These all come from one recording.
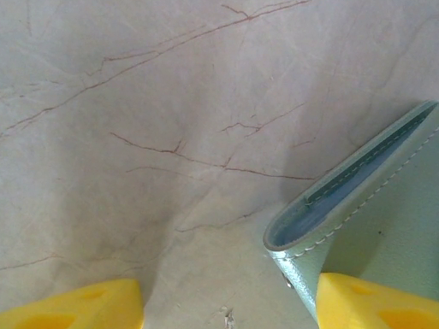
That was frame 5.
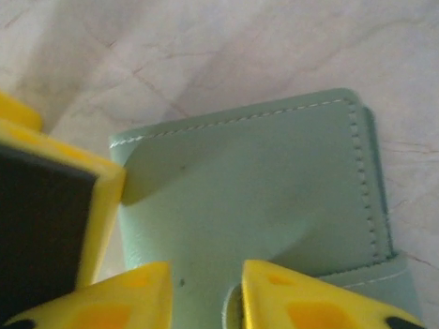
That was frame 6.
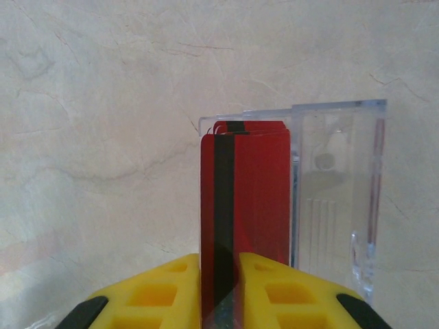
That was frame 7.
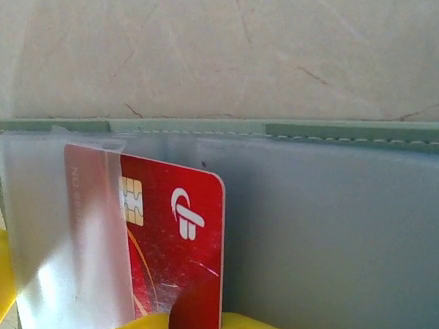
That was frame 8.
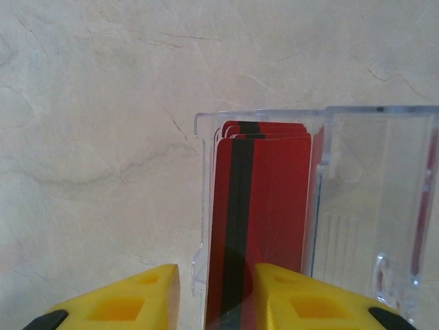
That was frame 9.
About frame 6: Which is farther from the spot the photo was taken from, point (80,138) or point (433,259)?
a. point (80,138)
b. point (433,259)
a
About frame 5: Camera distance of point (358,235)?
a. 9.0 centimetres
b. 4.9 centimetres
a
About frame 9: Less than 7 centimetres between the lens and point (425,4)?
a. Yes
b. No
b
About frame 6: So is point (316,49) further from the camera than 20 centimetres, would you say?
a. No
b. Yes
a
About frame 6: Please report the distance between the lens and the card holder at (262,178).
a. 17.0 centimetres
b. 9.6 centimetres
b
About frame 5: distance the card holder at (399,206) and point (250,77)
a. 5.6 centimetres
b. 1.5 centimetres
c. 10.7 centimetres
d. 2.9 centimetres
a
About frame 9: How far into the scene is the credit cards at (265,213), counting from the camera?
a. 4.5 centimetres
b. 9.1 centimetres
b
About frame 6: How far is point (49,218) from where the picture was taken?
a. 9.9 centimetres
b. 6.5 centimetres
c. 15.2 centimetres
b
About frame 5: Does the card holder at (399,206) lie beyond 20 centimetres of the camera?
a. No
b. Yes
a
